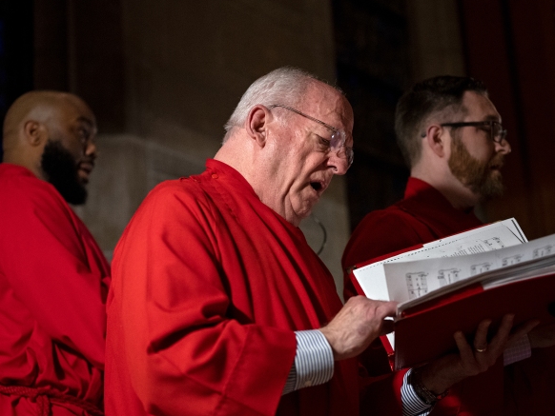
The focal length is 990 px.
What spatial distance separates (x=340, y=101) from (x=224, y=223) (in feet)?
1.82

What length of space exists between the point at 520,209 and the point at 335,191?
5.68ft

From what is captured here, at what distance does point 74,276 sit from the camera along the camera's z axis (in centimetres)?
292

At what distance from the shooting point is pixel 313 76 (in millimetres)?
2696

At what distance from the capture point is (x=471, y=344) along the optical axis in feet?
7.75

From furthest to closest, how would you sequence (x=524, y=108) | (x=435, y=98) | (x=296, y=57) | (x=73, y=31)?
(x=524, y=108), (x=296, y=57), (x=73, y=31), (x=435, y=98)

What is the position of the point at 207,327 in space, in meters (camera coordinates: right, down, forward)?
(-0.14, 0.24, 1.96)

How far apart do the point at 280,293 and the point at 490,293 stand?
462 millimetres

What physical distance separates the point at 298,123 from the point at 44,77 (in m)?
2.75

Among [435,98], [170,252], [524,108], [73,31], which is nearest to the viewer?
[170,252]

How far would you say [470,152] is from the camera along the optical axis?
357cm

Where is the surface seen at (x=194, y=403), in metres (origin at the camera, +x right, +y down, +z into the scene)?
(-0.16, 0.38, 1.91)

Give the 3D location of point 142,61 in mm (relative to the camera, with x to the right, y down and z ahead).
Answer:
(-672, -731, 4948)

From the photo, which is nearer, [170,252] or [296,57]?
[170,252]

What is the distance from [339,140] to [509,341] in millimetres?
665

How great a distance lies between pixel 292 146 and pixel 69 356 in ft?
3.20

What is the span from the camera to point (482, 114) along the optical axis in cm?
365

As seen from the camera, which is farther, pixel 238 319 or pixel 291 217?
pixel 291 217

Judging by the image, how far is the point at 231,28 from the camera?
5528 millimetres

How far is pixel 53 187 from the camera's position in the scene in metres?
3.42

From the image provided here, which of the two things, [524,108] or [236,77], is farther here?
[524,108]

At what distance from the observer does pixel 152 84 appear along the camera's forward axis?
16.3ft

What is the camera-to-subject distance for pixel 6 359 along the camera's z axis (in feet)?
9.49
